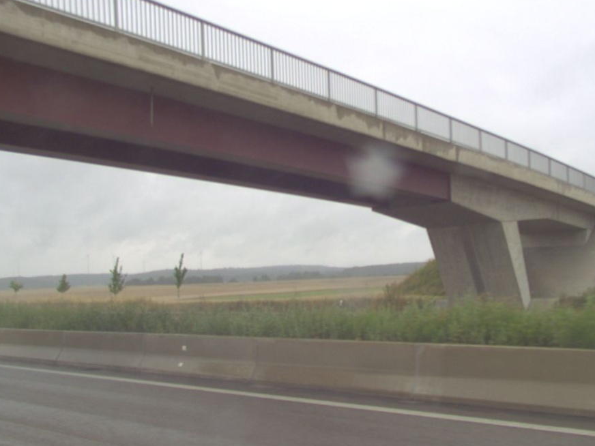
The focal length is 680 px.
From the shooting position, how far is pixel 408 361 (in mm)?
10423

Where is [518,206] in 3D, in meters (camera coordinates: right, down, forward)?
(10.76, -0.72, 33.44)

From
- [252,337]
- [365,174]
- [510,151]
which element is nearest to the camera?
[252,337]

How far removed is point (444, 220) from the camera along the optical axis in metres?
32.4

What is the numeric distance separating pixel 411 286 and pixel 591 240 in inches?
446

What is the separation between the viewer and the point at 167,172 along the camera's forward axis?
70.9 feet

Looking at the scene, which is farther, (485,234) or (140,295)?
(140,295)

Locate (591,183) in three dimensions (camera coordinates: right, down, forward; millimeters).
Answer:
(16273, -2113, 38272)

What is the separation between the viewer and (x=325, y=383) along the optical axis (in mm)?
11301

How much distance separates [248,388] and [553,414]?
5.67 metres

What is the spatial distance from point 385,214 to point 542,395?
73.6 ft

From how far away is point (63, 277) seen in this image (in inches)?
2750

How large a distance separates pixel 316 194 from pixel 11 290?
58.8m

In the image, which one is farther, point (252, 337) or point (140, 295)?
point (140, 295)

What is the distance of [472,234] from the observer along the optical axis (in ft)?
108

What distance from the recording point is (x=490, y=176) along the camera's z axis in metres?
29.5

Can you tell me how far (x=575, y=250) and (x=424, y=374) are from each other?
3321cm

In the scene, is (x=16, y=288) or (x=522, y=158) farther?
(x=16, y=288)

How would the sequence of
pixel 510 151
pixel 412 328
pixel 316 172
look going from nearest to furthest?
1. pixel 412 328
2. pixel 316 172
3. pixel 510 151

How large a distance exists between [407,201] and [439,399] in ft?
66.3

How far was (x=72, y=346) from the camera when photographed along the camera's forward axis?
16.9m

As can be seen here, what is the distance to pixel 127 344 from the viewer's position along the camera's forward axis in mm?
15394

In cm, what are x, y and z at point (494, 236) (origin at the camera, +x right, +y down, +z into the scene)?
(929, 64, 3238)
